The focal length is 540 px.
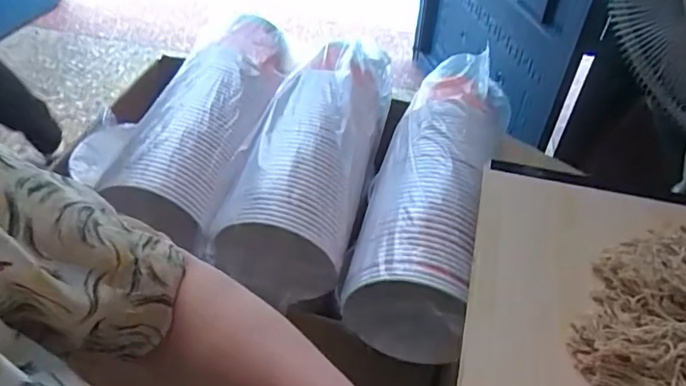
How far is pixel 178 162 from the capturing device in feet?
2.38

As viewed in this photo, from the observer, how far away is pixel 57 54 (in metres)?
2.09

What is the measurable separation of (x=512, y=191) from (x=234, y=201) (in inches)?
13.15

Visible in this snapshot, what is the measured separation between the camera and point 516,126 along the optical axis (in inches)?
55.64

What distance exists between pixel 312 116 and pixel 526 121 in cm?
82.2

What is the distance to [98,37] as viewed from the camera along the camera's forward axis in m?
2.04

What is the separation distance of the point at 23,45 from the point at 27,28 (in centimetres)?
9.6

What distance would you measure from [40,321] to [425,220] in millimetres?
458

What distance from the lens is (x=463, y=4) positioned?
179.7 centimetres

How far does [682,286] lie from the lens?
503 mm

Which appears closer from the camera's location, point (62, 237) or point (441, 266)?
point (62, 237)

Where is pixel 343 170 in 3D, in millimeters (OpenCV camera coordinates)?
(1, -31, 741)

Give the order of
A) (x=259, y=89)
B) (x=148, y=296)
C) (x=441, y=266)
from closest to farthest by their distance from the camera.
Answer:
(x=148, y=296)
(x=441, y=266)
(x=259, y=89)

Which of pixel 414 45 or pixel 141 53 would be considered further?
pixel 414 45

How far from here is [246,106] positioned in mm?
817

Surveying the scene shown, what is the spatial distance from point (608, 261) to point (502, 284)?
108mm

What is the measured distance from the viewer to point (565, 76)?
4.222 ft

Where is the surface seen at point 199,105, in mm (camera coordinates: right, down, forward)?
(-208, -127, 785)

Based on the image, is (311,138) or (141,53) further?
(141,53)

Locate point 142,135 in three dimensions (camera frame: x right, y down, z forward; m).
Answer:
(-0.279, -0.080, 0.756)

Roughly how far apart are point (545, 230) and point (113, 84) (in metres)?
1.72

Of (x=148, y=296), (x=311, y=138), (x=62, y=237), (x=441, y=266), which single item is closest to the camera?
(x=62, y=237)

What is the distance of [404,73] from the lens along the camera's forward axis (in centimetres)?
205.7
